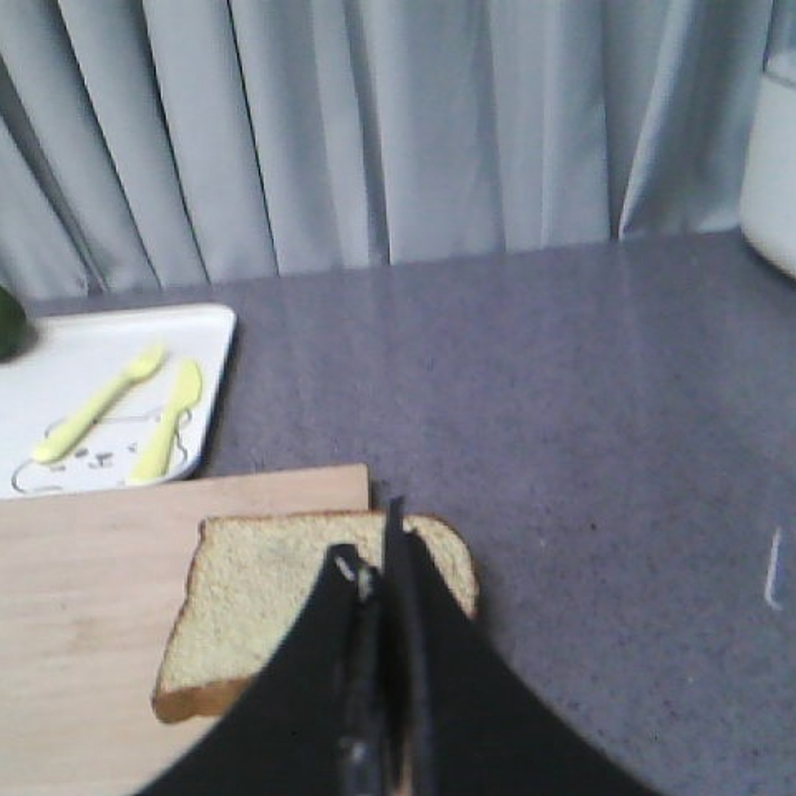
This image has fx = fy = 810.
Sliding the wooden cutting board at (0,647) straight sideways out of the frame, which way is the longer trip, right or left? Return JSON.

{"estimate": "right"}

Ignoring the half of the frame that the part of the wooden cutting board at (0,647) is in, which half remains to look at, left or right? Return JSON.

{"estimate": "right"}

